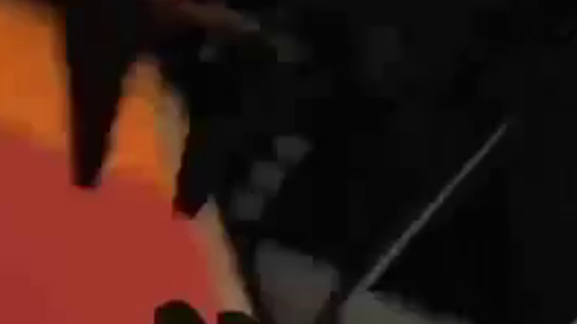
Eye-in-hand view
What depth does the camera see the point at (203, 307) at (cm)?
The depth is 45.4cm.
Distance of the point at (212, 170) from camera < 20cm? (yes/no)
No
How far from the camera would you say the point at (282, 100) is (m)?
It's roughly 0.318m from the lens.
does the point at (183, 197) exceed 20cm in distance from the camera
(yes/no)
Yes
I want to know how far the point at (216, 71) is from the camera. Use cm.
31.8cm from the camera.
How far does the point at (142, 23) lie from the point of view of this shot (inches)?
Close to 10.2in.
